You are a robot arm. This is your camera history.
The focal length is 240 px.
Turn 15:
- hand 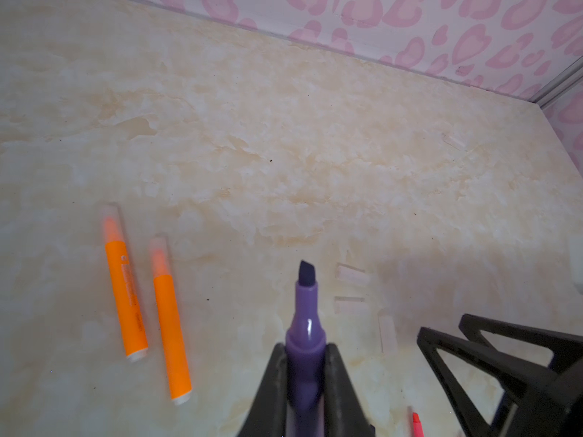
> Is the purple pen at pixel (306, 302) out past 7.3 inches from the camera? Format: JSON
{"result": false}
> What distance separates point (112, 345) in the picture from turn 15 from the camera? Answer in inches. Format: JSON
{"result_in": 8.3}
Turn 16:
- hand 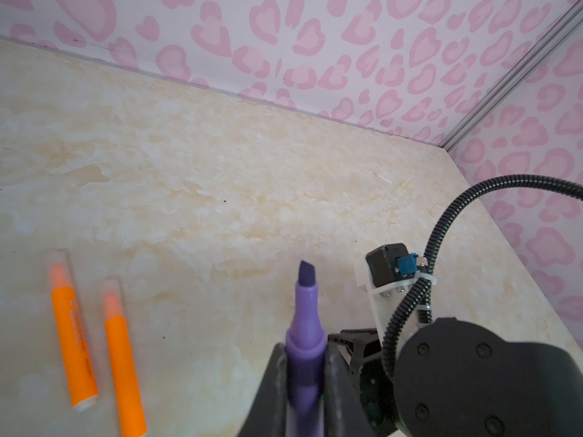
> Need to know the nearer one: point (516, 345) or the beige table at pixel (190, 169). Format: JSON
{"result": "point (516, 345)"}
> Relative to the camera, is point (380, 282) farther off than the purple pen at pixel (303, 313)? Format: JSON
{"result": true}
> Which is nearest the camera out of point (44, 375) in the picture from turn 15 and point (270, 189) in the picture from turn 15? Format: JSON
{"result": "point (44, 375) in the picture from turn 15"}
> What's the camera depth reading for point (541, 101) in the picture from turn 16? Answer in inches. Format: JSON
{"result_in": 22.4}
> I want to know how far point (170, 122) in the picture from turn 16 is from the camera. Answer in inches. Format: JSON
{"result_in": 15.7}
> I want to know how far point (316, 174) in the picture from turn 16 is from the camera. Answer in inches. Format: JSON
{"result_in": 18.1}
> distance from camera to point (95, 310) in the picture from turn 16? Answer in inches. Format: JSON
{"result_in": 9.5}
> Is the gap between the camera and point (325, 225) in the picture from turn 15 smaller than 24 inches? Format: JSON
{"result": true}
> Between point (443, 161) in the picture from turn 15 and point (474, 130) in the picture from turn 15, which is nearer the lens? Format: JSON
{"result": "point (443, 161) in the picture from turn 15"}
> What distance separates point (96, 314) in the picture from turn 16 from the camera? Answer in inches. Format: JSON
{"result_in": 9.4}
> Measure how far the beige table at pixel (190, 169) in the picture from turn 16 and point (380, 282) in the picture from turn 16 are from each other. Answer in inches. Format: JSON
{"result_in": 11.6}
